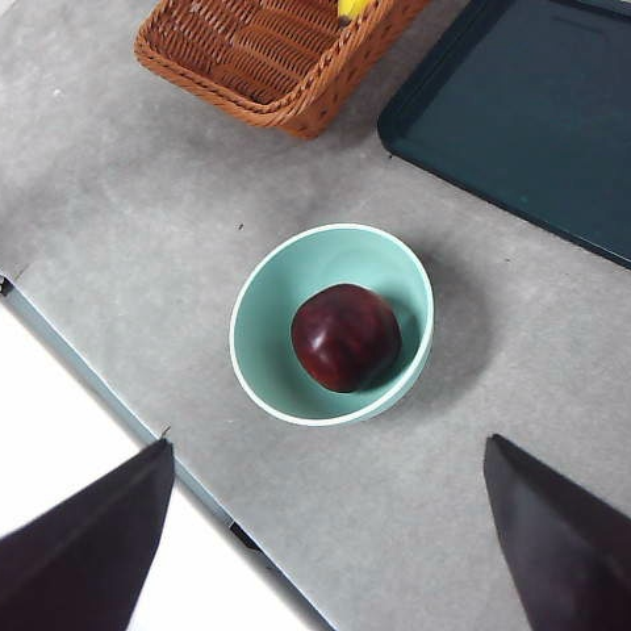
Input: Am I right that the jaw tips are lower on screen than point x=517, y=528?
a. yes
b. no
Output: b
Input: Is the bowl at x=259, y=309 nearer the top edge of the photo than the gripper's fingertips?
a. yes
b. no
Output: a
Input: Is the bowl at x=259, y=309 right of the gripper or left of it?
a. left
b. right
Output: a
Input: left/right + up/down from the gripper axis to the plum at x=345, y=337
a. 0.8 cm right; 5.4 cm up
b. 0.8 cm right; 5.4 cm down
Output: b
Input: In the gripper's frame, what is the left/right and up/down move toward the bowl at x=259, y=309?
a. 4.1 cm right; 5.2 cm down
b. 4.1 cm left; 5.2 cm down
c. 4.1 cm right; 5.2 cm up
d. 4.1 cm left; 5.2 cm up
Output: b
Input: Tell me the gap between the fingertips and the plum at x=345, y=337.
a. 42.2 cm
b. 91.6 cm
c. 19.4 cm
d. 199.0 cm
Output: c
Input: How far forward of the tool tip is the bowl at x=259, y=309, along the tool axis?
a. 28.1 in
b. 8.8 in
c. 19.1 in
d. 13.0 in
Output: b
